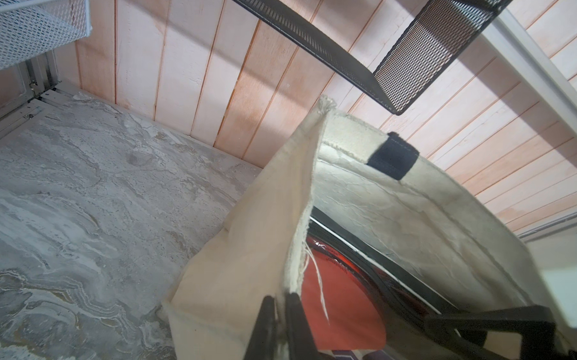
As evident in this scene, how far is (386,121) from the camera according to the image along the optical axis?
0.41 meters

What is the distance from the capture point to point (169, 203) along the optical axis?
1.038 ft

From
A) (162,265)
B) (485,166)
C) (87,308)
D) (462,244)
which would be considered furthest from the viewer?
(485,166)

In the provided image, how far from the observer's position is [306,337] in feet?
0.23

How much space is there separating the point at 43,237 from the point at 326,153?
0.31 meters

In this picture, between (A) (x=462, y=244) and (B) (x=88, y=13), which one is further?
(B) (x=88, y=13)

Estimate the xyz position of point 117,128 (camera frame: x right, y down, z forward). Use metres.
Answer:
(-0.282, -0.080, 0.347)

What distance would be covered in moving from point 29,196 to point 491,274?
47.0 cm

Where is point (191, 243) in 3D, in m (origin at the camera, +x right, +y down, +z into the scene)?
(-0.137, 0.084, 0.300)

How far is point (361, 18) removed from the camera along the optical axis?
30.5 cm

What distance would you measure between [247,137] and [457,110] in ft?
1.27

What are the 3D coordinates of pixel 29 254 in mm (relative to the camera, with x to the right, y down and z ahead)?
(-266, 72, 213)

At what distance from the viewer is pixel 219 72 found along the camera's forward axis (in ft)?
1.17

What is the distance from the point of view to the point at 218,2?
29.7 centimetres

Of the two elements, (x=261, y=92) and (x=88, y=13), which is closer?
(x=88, y=13)

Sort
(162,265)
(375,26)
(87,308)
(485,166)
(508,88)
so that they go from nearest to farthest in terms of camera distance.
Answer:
(87,308)
(162,265)
(375,26)
(508,88)
(485,166)

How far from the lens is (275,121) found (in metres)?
0.41

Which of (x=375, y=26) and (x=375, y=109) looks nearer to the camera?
(x=375, y=26)

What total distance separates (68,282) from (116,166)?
0.15m

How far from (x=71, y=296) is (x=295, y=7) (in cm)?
41.1

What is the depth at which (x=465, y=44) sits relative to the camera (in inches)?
7.61

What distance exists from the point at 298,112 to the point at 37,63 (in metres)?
0.41

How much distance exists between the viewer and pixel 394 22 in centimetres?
30.8
